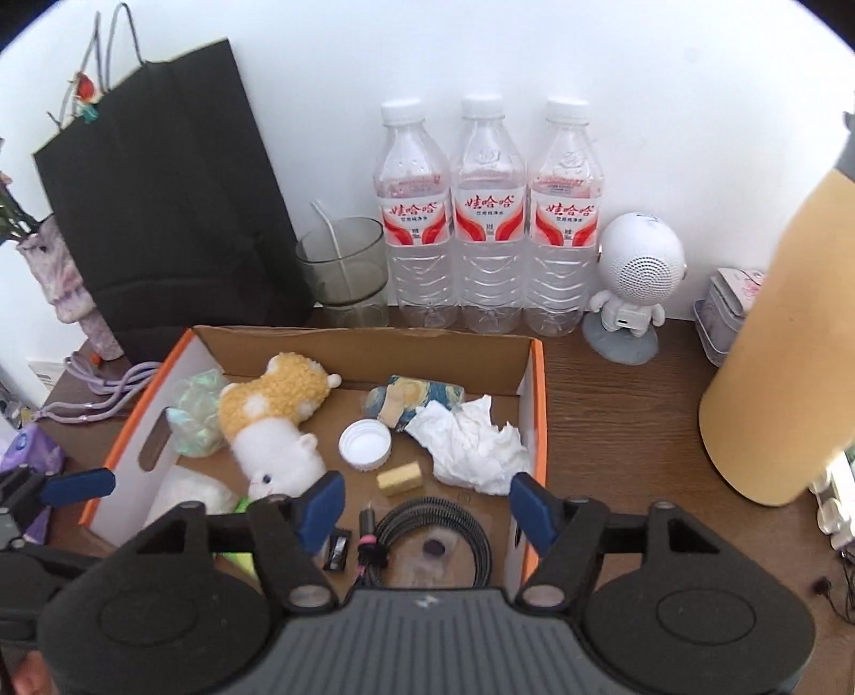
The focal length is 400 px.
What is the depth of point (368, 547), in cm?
23.7
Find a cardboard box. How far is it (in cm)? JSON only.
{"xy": [503, 368], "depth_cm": 31.0}
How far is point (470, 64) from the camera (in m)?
0.235
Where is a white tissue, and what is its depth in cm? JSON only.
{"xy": [476, 454], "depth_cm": 26.2}
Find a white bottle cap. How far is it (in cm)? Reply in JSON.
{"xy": [399, 112], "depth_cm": 24.6}
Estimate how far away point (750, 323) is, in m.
0.218
